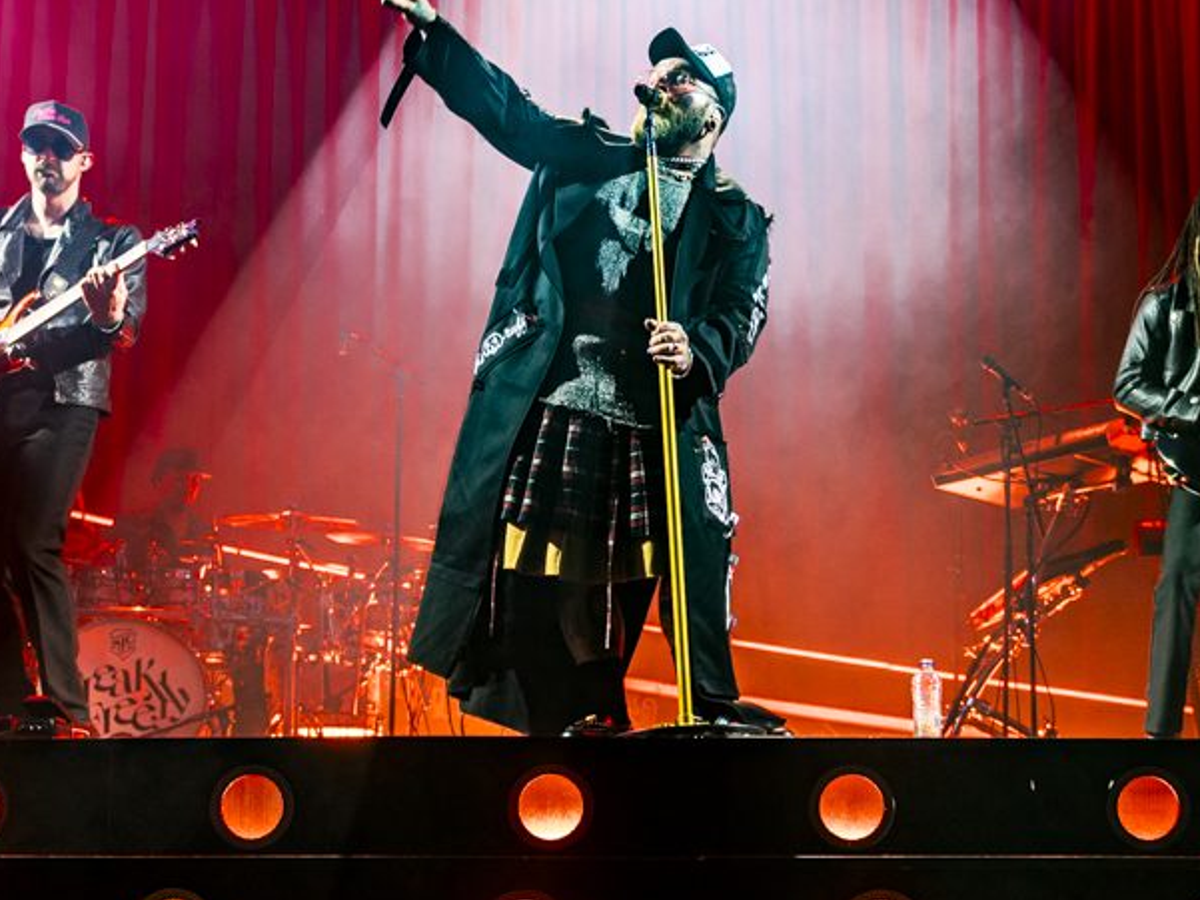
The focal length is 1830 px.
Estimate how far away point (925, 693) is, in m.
6.297
